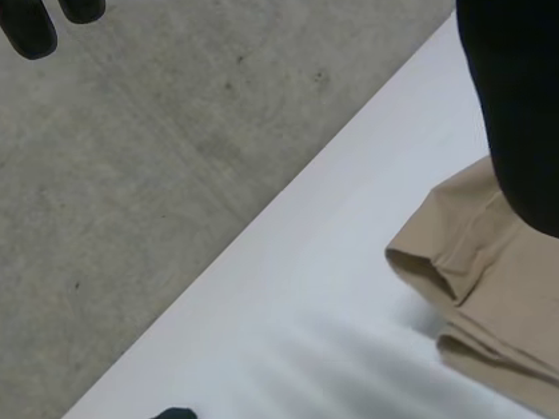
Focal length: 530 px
If you measured from the camera, how much farther would pixel 95,128 be than pixel 306,395?
a) 26.0 cm b) 54.9 cm
a

What's the depth to pixel 75,383?
a) 94.3 cm b) 61.8 cm
b

Estimate the real-world distance between pixel 75,383 and pixel 95,128.
a) 30.5 cm b) 16.9 cm
a

camera to pixel 139,236 distance pls
a) 32.6 cm b) 16.6 cm c) 63.8 cm
c

How far does the camera sit from pixel 250,51?
a) 68.4 cm b) 113.8 cm
a

How long would a straight line from pixel 250,51 to pixel 139,236 be?
a) 54.1 cm b) 28.2 cm c) 14.7 cm d) 7.7 cm
b

What distance is pixel 126,16 from the camera at?
a) 61.4 cm b) 9.8 cm c) 33.3 cm d) 18.0 cm
a

